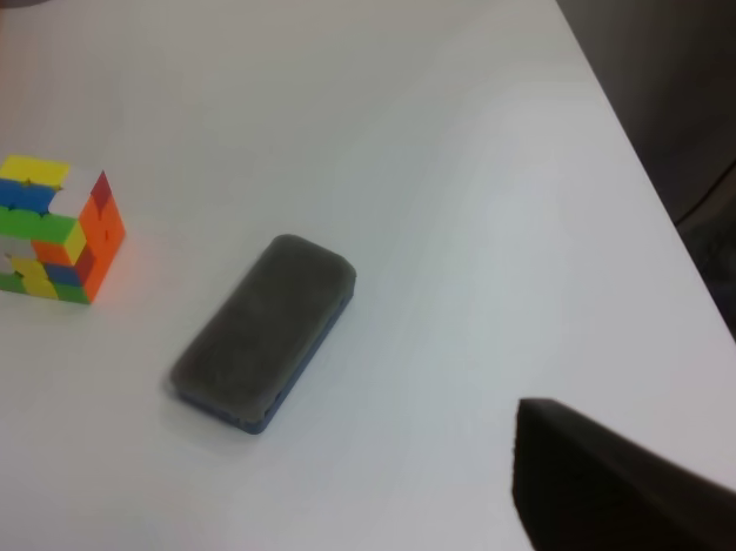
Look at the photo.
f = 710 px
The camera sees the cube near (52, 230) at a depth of thirty-three centimetres.
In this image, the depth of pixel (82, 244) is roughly thirty-four centimetres.
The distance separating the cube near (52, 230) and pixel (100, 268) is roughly four centimetres.
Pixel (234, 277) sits thirty-eight centimetres from the camera.
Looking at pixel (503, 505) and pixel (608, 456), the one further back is pixel (503, 505).
